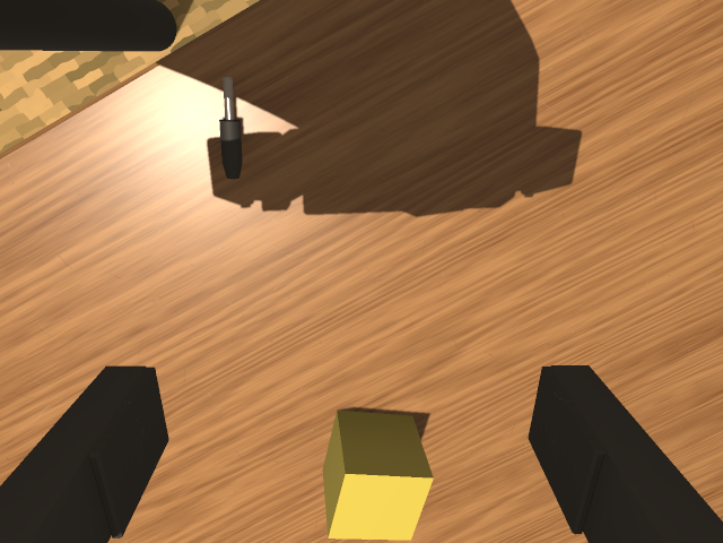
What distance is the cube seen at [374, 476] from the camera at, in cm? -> It's 25.3 centimeters away.
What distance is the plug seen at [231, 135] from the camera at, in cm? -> It's 21.1 centimeters away.
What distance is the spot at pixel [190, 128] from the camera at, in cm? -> It's 21.6 centimeters away.
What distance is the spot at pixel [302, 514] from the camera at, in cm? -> It's 32.7 centimeters away.
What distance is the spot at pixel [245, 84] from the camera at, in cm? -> It's 21.1 centimeters away.
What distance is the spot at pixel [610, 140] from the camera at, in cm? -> It's 24.5 centimeters away.
